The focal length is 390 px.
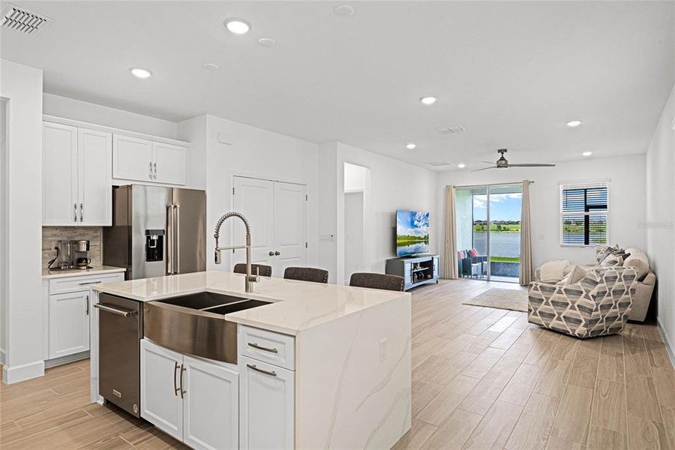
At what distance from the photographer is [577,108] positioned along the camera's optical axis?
4.54 metres

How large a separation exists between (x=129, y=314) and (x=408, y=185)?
277 inches

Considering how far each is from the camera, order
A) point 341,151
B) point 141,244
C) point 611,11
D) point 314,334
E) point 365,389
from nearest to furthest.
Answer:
point 314,334 → point 365,389 → point 611,11 → point 141,244 → point 341,151

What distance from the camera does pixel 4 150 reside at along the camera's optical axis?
3422mm

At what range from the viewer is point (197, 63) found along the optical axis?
3.35m

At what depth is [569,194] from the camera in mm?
8484

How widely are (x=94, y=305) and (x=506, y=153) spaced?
6.99 meters

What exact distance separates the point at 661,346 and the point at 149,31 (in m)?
5.78

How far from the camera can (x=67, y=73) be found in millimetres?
3580

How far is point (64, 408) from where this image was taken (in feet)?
9.42

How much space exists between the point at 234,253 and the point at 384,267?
3.62 m

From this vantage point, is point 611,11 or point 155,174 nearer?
point 611,11

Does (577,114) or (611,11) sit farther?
(577,114)

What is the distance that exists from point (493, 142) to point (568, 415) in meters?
4.64

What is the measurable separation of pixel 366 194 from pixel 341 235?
125cm

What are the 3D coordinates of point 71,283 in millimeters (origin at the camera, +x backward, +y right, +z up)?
(-3805, -2567, -560)

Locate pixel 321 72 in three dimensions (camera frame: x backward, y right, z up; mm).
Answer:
(-3512, -140, 1358)

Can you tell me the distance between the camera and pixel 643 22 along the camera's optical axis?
2.63 meters

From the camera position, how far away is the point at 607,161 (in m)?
8.01

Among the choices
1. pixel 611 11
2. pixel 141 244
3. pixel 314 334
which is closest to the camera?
pixel 314 334

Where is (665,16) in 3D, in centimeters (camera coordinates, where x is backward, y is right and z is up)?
(-253, 211, 134)

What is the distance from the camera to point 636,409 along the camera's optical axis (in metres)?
2.86

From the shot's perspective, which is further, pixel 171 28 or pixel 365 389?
pixel 171 28
